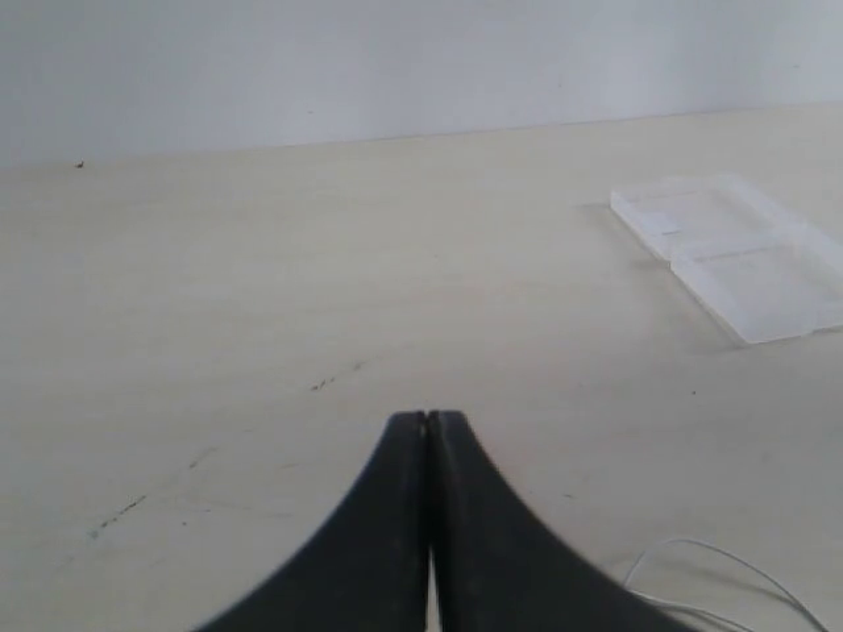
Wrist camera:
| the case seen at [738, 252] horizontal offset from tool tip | right by 229 mm |
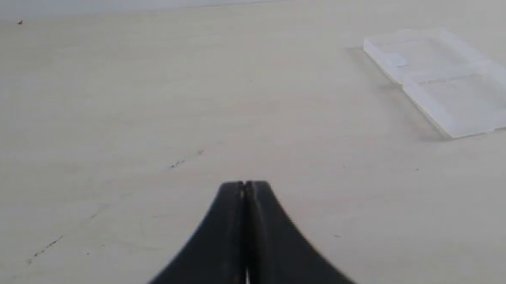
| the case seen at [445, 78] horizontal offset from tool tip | right by 229 mm |
